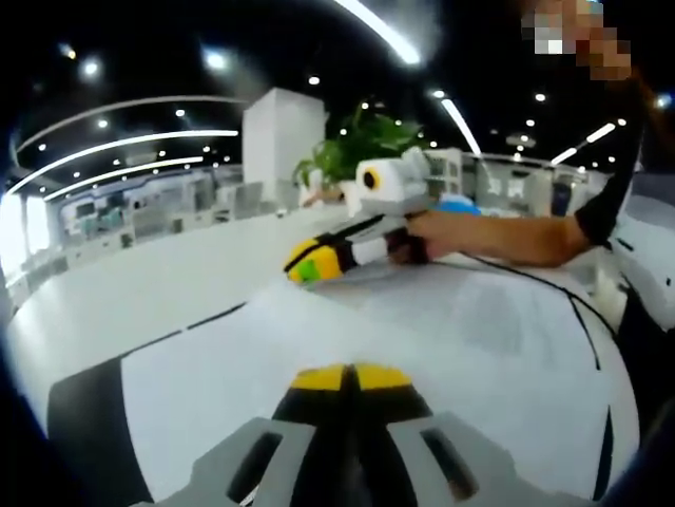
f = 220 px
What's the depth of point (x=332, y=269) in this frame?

227mm.

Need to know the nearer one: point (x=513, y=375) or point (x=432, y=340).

Point (x=513, y=375).

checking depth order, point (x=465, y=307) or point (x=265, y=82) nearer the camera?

Point (x=465, y=307).

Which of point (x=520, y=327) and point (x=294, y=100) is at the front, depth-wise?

Point (x=520, y=327).

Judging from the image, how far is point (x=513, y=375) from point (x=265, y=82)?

4026mm.

